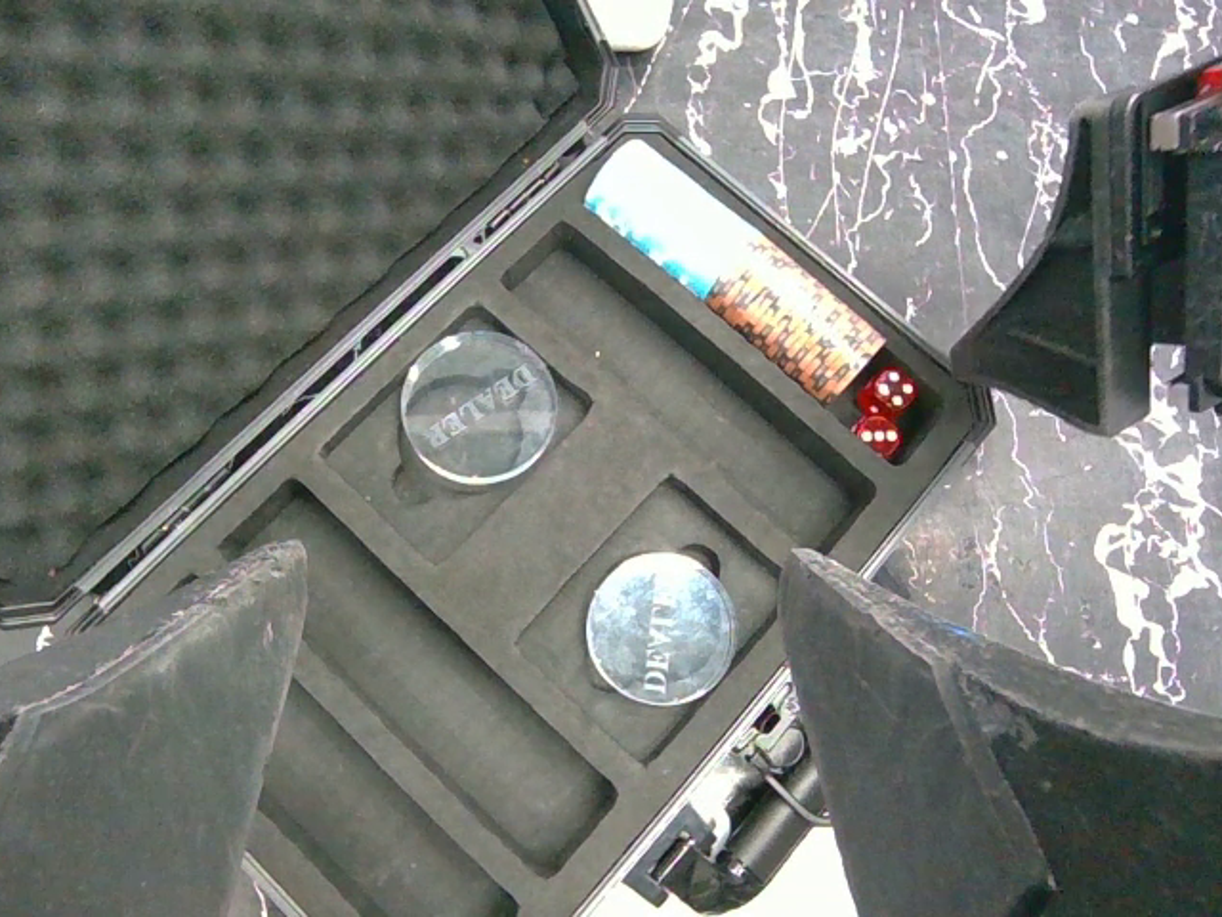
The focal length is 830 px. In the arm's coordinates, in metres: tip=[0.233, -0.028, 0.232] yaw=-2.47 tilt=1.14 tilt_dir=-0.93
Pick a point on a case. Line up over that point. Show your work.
Case: at (136, 214)
Spot straight below the gripper: (519, 630)
Offset right in the picture ≈ -0.132 m
Offset up in the picture ≈ 0.132 m
Picture right, in the arm's axes = (cos(yaw), sin(yaw)) = (cos(-2.47), sin(-2.47)) = (-0.783, -0.622)
Picture up, in the arm's axes = (-sin(yaw), cos(yaw)) = (0.622, -0.783)
Move = offset right × picture right + offset up × picture up = -0.132 × (-0.783, -0.622) + 0.132 × (0.622, -0.783) = (0.185, -0.021) m
New position = tip + move = (0.233, -0.028) + (0.185, -0.021) = (0.418, -0.049) m
Distance to move = √(0.185² + (-0.021)²) = 0.186 m
Lined up before moving (within 0.02 m)? 0.186 ≥ 0.02, so no
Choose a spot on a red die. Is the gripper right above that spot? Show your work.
Red die: at (890, 390)
Spot straight below the gripper: (519, 630)
Offset right in the picture ≈ 0.154 m
Offset up in the picture ≈ 0.100 m
Picture right, in the arm's axes = (cos(yaw), sin(yaw)) = (cos(-2.47), sin(-2.47)) = (-0.783, -0.622)
Picture up, in the arm's axes = (-sin(yaw), cos(yaw)) = (0.622, -0.783)
Move = offset right × picture right + offset up × picture up = 0.154 × (-0.783, -0.622) + 0.100 × (0.622, -0.783) = (-0.058, -0.174) m
New position = tip + move = (0.233, -0.028) + (-0.058, -0.174) = (0.175, -0.202) m
Distance to move = √((-0.058)² + (-0.174)²) = 0.183 m
Lined up (within 0.02 m)? 0.183 ≥ 0.02, so no
